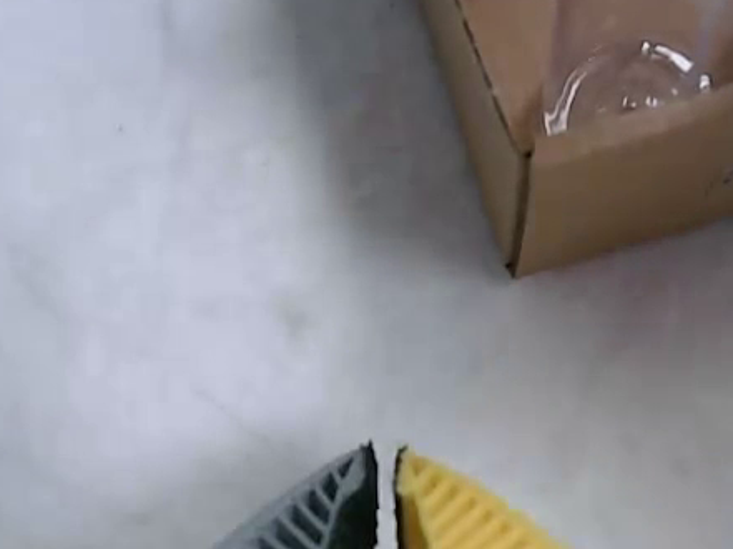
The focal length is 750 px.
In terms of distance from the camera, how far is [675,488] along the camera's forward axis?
155 millimetres

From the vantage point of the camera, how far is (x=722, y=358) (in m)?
0.16

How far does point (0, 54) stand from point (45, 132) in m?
0.03

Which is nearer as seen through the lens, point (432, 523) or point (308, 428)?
point (432, 523)

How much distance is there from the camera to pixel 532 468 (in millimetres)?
161

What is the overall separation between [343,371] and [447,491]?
61 millimetres

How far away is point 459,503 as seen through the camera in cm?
11.4

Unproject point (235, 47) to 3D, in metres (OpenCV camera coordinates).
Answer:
(-0.033, -0.058, 0.202)

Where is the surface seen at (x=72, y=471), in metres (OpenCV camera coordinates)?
(-0.067, 0.045, 0.176)

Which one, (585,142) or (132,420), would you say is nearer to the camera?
(585,142)

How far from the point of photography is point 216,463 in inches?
6.75

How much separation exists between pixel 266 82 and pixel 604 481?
12.8 cm

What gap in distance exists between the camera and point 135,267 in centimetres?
18.9

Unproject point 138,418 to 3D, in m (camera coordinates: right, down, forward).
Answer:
(-0.053, 0.034, 0.178)

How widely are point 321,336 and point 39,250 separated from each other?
75mm

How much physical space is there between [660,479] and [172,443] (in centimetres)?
11.0

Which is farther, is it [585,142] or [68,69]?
[68,69]

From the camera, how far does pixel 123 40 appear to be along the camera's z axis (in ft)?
0.68

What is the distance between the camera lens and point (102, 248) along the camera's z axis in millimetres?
192

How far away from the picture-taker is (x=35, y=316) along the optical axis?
0.19m
